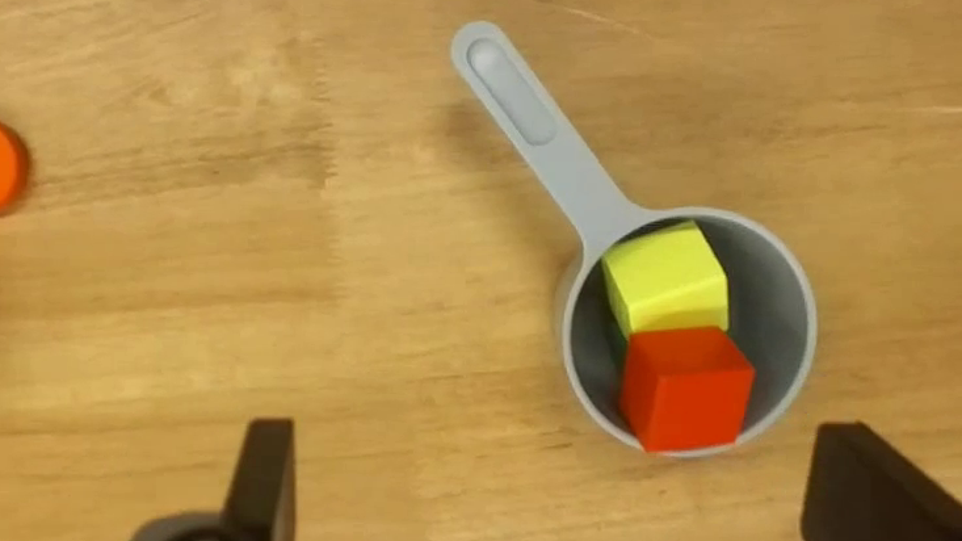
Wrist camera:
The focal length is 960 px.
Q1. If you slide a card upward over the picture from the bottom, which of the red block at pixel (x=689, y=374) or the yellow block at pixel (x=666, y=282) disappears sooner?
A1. The red block

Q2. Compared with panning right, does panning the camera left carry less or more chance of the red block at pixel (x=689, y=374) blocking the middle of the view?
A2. Less

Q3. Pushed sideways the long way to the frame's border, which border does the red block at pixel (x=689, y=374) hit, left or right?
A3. Left

